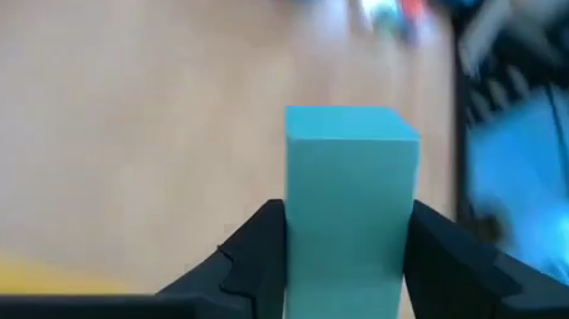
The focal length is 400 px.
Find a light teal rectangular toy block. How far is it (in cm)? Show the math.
Location: (354, 145)
Edges: (289, 229), (406, 230)
Size in the image = √((406 - 289)² + (230 - 229)²) = 117 px
Actual size ≈ 2.8 cm
Distance from the camera = focal length × actual size / size in the image = 400 × 2.8 / 117 = 9.6 cm
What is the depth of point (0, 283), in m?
0.252
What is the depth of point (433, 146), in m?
0.558
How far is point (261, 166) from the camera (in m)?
0.399
